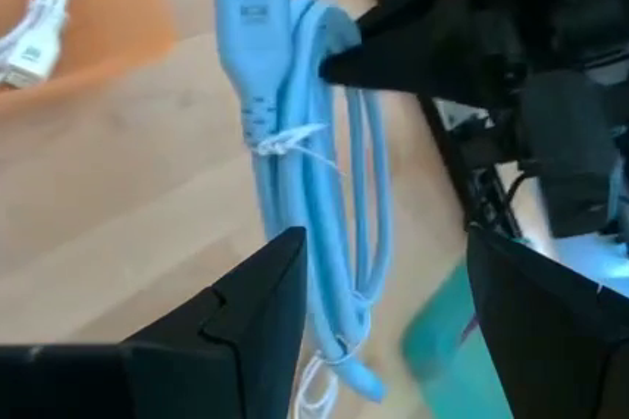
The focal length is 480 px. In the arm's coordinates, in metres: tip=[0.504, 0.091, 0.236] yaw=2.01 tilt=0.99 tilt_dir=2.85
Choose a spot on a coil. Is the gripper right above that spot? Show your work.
Coil: at (307, 169)
Where the gripper would land: (62, 287)
Offset right in the picture ~ 0.001 m
Offset up in the picture ~ 0.024 m
Picture right, in the arm's axes = (cos(yaw), sin(yaw)) = (cos(2.01), sin(2.01)) = (-0.425, 0.905)
Picture up, in the arm's axes = (-sin(yaw), cos(yaw)) = (-0.905, -0.425)
Move = offset right * picture right + offset up * picture up = 0.001 * (-0.425, 0.905) + 0.024 * (-0.905, -0.425) = (-0.022, -0.009) m
Target = tip + move = (0.504, 0.091) + (-0.022, -0.009) = (0.482, 0.082) m
Length of the move = sqrt((-0.022)**2 + (-0.009)**2) = 0.024 m
Lined up (within 0.02 m)? 0.024 >= 0.02, so no
